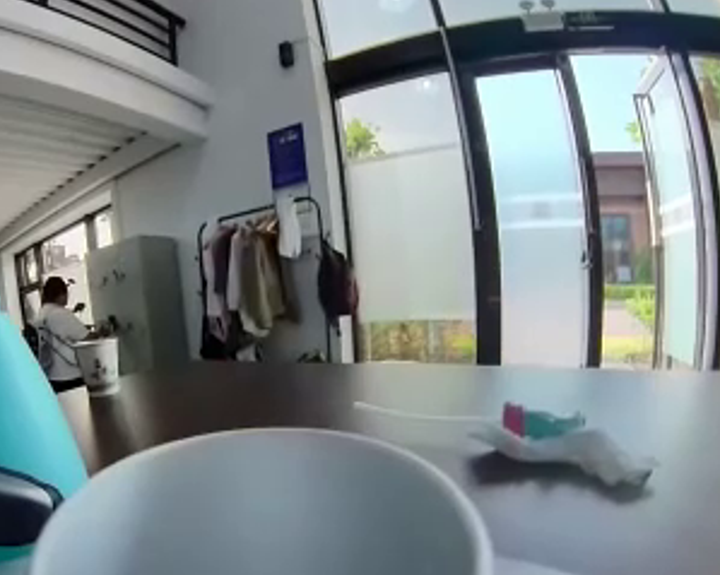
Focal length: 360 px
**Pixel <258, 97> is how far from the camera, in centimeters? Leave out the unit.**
272.8

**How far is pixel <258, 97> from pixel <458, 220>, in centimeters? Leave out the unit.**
176.2

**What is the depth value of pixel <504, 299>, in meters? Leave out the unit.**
2.551

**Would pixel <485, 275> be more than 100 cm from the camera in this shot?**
Yes.

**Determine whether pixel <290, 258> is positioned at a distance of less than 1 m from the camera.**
No.

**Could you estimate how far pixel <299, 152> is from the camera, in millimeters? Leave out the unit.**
2630

